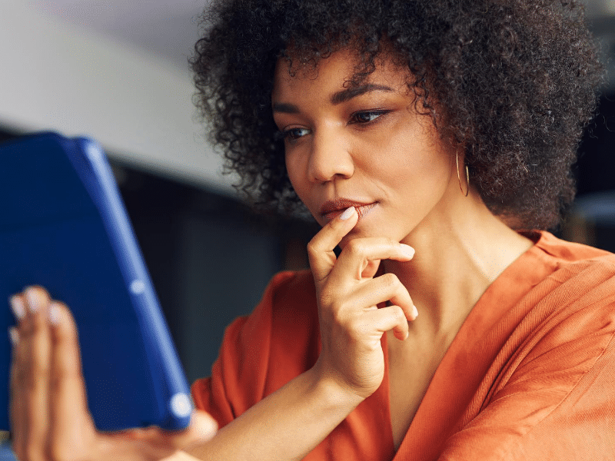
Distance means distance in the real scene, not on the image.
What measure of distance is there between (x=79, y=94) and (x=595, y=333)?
4.33 m

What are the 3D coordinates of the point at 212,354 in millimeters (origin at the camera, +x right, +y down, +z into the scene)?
(-811, 1060, 6489)

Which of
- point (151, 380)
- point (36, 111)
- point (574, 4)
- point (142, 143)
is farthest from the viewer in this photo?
point (142, 143)

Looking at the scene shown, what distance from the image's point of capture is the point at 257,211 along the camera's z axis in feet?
4.66

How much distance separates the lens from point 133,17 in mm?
4609

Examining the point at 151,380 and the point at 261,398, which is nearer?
the point at 151,380

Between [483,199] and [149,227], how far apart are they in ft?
17.0

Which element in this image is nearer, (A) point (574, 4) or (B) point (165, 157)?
(A) point (574, 4)

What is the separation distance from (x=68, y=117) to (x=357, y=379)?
13.5 feet

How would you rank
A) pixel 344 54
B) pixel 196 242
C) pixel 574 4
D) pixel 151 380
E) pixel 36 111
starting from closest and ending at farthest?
1. pixel 151 380
2. pixel 344 54
3. pixel 574 4
4. pixel 36 111
5. pixel 196 242

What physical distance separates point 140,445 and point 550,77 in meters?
0.78

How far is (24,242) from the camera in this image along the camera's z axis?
0.55 metres

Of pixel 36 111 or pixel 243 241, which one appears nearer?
pixel 36 111

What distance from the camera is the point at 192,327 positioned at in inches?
244

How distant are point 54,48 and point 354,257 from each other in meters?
4.15

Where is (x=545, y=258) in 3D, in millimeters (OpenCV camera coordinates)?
(314, 37, 1039)

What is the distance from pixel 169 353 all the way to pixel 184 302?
225 inches

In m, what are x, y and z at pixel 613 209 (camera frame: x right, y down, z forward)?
(1.74, -0.12, 4.52)

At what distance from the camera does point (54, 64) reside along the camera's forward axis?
14.8 feet

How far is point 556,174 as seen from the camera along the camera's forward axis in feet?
3.88

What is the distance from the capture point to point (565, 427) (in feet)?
2.62

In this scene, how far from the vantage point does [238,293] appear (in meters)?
6.90

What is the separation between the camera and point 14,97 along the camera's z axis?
420 cm
